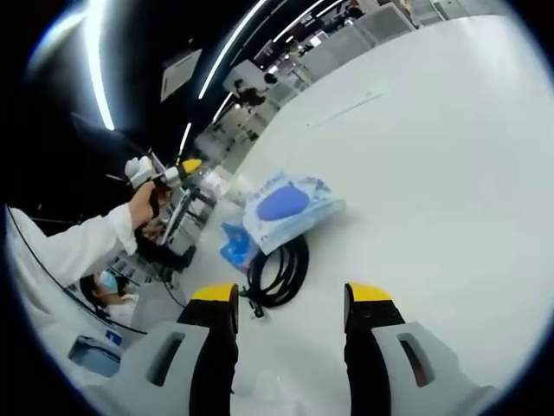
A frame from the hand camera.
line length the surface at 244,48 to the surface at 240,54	184 mm.
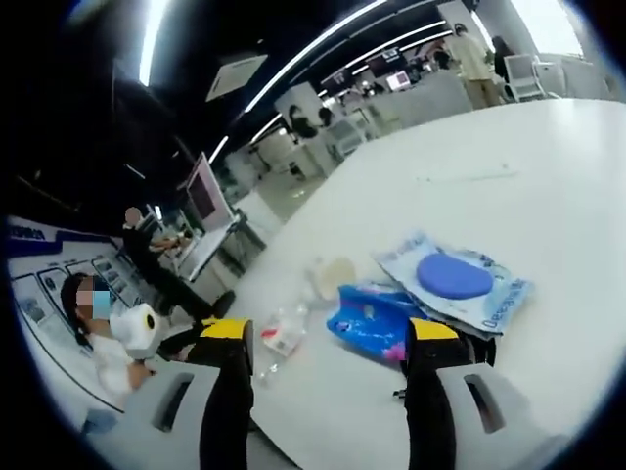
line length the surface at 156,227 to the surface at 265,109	3667 mm.
